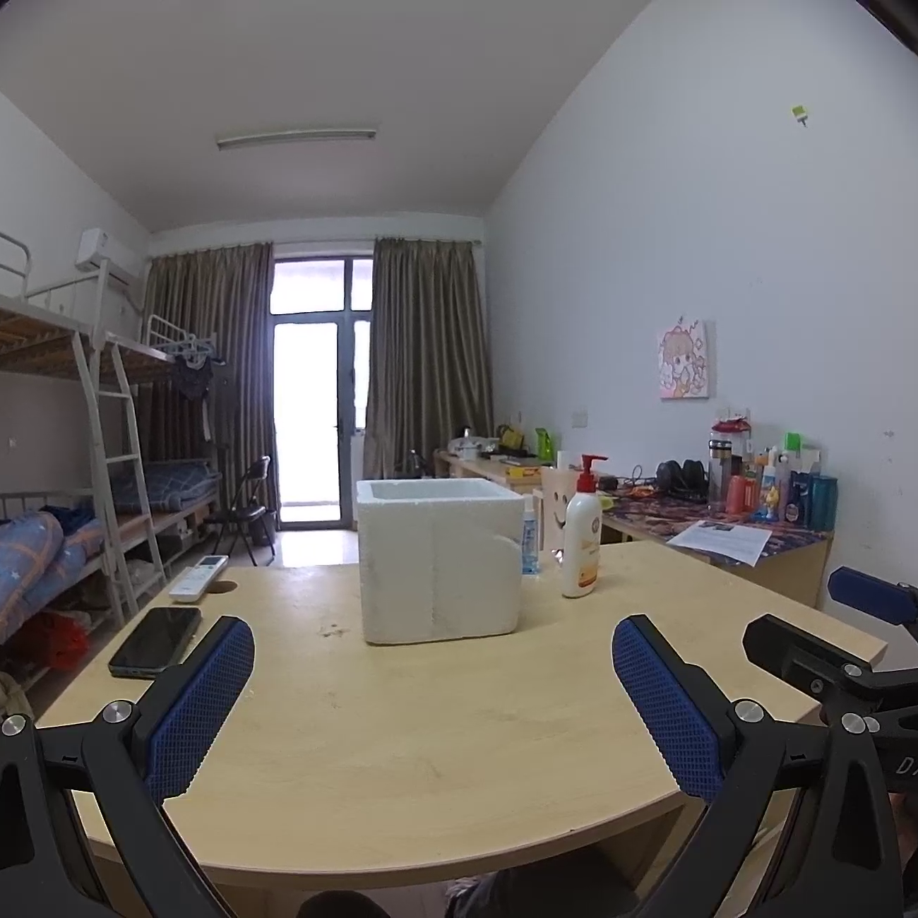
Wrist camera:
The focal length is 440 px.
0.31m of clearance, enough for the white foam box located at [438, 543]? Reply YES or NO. YES
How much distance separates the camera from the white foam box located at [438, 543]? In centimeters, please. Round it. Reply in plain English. Seen from the camera, the white foam box located at [438, 543] lies at a depth of 45cm.
